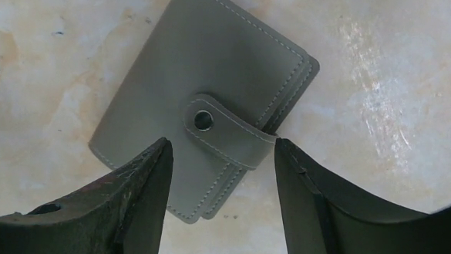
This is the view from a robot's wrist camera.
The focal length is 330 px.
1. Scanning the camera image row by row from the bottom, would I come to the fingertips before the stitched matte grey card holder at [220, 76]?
yes
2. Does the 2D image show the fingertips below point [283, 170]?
no
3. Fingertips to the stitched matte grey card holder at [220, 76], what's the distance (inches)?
1.3 in
